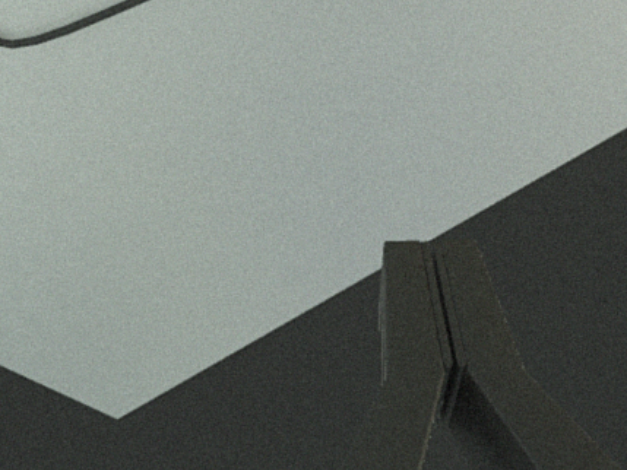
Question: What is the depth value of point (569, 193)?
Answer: 58 inches.

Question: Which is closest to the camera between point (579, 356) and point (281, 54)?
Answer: Point (281, 54).

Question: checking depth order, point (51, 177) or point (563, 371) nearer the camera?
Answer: Point (51, 177).

